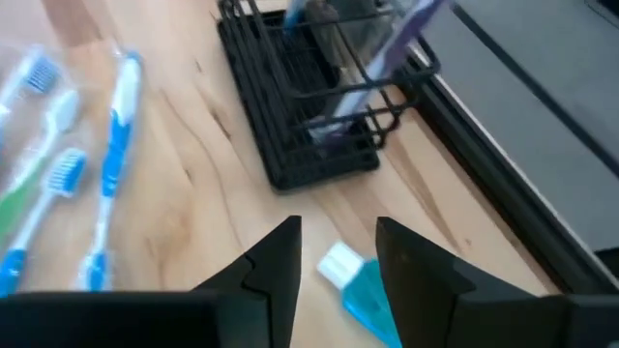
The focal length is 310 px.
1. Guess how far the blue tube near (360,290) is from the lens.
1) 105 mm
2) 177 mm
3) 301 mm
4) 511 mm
2
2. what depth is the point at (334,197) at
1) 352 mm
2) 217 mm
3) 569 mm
2
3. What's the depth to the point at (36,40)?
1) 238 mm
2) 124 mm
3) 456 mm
1
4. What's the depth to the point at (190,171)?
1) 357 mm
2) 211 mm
2
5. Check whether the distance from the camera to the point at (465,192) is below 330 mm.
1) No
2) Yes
2
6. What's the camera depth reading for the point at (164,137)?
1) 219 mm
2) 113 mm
1
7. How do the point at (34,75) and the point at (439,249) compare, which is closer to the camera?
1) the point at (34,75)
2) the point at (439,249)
2
